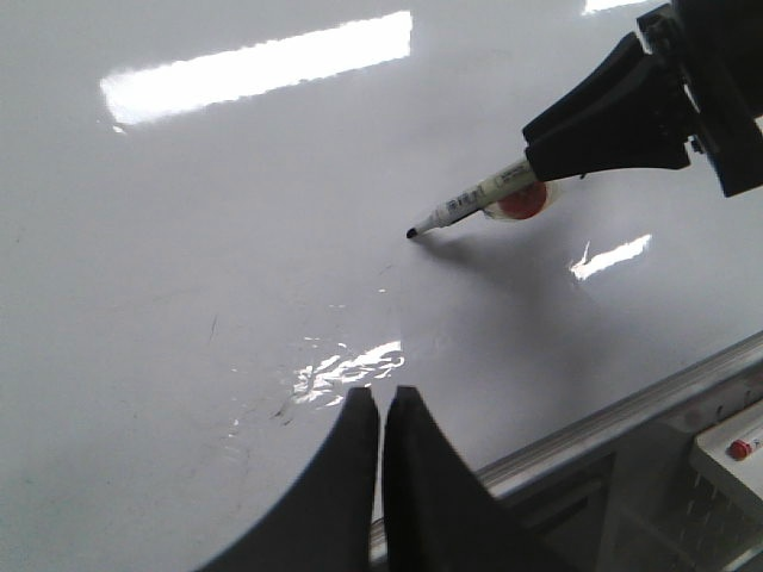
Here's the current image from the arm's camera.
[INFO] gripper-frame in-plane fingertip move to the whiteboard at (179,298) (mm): left by 101; down by 52
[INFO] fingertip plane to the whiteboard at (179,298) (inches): 7.2
